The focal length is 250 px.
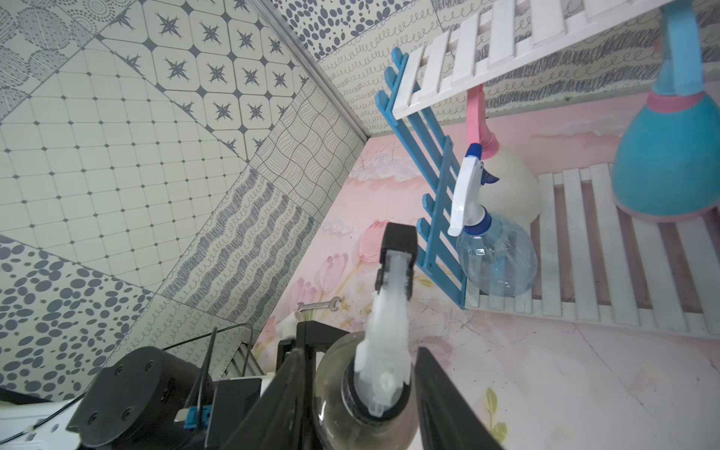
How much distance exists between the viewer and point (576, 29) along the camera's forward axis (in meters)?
0.176

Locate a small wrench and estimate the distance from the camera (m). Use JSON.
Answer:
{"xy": [317, 304], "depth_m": 0.604}

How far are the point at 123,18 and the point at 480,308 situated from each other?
81.0 centimetres

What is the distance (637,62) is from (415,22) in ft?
1.212

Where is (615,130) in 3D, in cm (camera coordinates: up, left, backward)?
(12.8, -40.0, -38.8)

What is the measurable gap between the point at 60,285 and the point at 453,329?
72.4 cm

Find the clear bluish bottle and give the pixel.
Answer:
(498, 257)

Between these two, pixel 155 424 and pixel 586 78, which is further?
pixel 586 78

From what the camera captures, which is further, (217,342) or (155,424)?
(217,342)

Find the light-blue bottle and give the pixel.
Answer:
(669, 164)

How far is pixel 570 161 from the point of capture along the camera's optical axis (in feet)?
1.338

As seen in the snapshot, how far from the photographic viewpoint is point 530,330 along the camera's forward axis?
0.330m

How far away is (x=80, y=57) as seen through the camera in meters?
0.460

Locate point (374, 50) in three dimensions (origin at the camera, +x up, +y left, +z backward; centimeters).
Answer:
(38.1, -4.4, -60.8)

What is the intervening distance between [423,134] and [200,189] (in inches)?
21.49

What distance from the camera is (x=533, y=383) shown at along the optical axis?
30.3 cm

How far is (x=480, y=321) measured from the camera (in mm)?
370

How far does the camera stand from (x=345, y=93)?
789 millimetres

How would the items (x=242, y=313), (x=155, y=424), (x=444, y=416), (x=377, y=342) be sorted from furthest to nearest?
(x=242, y=313) → (x=155, y=424) → (x=377, y=342) → (x=444, y=416)

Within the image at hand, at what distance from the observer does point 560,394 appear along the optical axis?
11.19 inches
